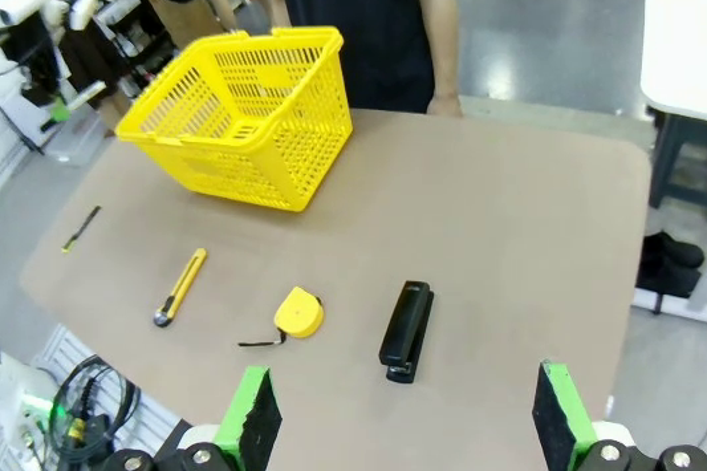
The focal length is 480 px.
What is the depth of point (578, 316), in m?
0.531
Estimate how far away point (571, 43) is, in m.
2.300
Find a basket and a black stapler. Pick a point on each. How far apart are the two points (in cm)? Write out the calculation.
Basket: pixel (246, 117), depth ≈ 91.2 cm
Black stapler: pixel (407, 325), depth ≈ 53.5 cm
Gap in the image plane ≈ 45.9 cm
Depth gap = 91.2 - 53.5 = 37.7 cm
Straight-line distance = sqrt(gap in the image plane^2 + depth gap^2) = sqrt(45.9^2 + 37.7^2) = 59.4 cm
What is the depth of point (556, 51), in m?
2.281
